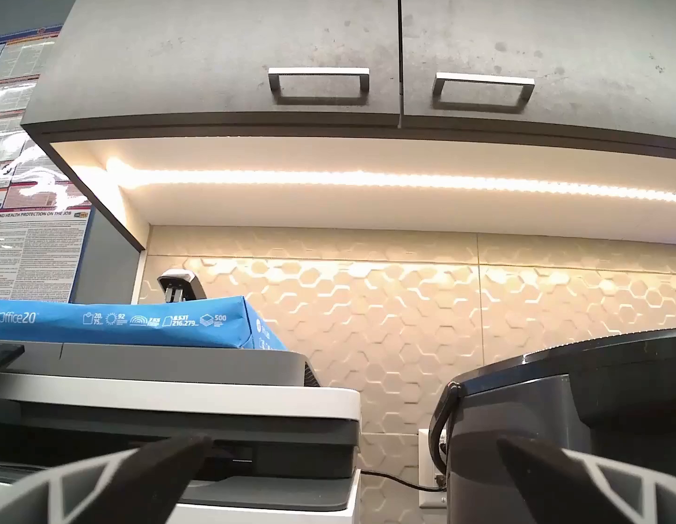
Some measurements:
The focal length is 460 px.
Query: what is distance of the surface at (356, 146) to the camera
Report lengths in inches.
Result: 23.0
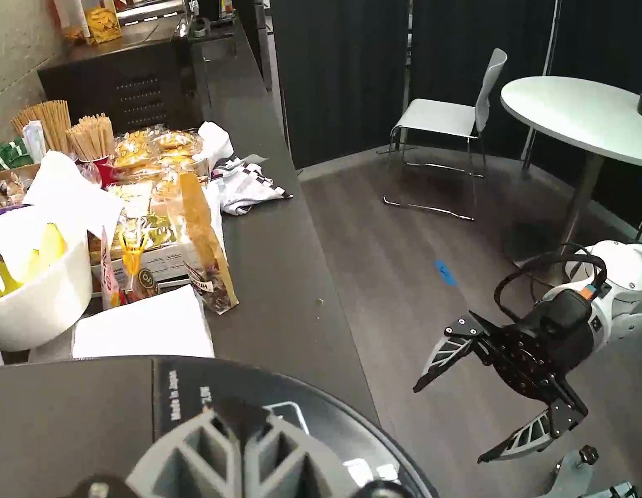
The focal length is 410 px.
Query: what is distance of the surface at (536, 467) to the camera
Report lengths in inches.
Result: 50.4
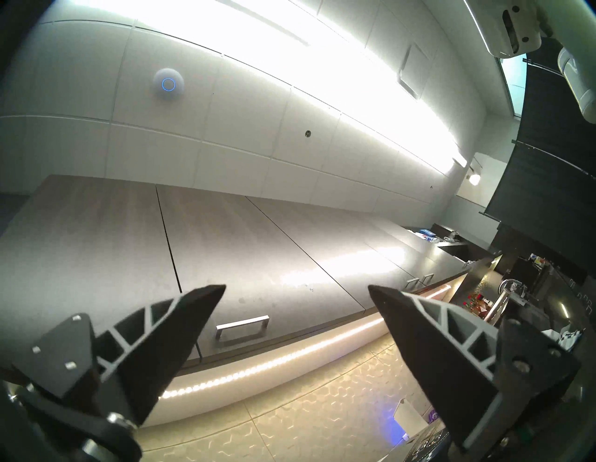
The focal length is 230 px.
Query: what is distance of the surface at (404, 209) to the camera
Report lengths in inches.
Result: 160.4
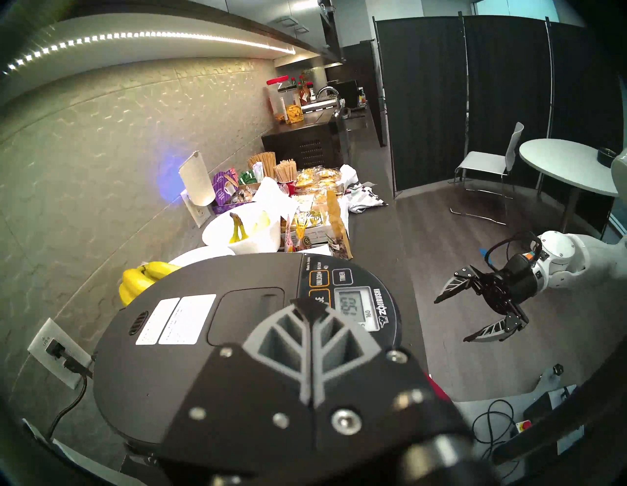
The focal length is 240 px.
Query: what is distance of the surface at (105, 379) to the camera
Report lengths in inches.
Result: 6.3
